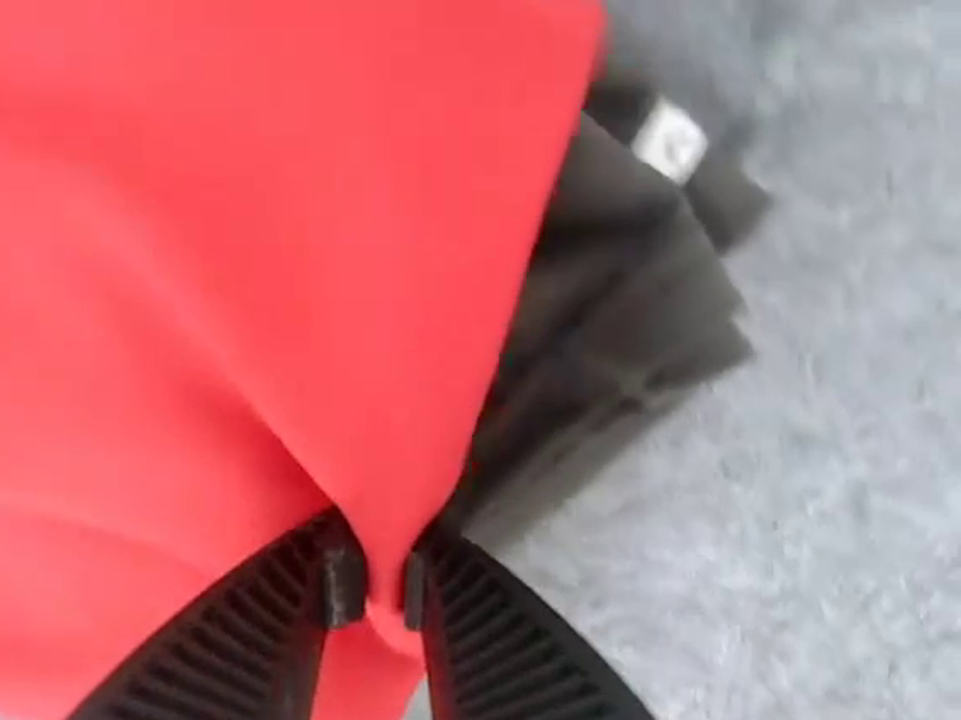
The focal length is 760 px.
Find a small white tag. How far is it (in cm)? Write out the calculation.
Pixel: (673, 143)
Edge pixels: (654, 168), (688, 118)
Apparent span = sqrt((688 - 654)^2 + (168 - 118)^2) = 60 px
Physical span ≈ 1.1 cm
Depth = focal length * physical span / apparent span = 760 * 1.1 / 60 = 13.9 cm
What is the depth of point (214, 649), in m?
0.10
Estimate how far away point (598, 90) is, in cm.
14.3
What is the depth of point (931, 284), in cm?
16.1
